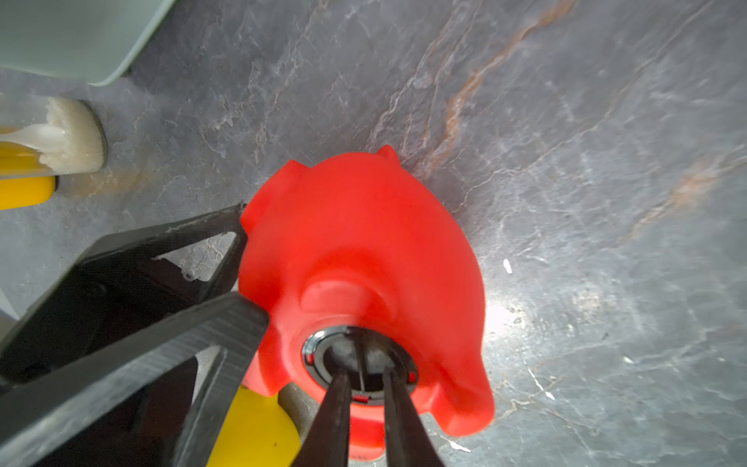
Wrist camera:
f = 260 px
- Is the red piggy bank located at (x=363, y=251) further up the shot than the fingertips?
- Yes.
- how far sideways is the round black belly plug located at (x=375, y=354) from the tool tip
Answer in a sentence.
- The lateral offset of the round black belly plug located at (x=375, y=354) from the gripper fingertips is 0.3 cm right.
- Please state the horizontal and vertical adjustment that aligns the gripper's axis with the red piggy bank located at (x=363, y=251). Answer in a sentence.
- The gripper is lined up with the red piggy bank located at (x=363, y=251) once it moves 0.1 cm left and 4.5 cm up.
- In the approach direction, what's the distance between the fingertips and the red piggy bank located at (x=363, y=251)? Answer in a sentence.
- The axial distance from the jaws to the red piggy bank located at (x=363, y=251) is 1.1 cm.
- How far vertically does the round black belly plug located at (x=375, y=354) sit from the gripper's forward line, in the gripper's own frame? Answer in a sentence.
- In the gripper frame, the round black belly plug located at (x=375, y=354)'s up/down displacement from the approach line is 1.2 cm up.
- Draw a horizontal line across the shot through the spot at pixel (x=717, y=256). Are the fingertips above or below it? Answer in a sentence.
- The fingertips appear below the spot at pixel (x=717, y=256) in the shot.
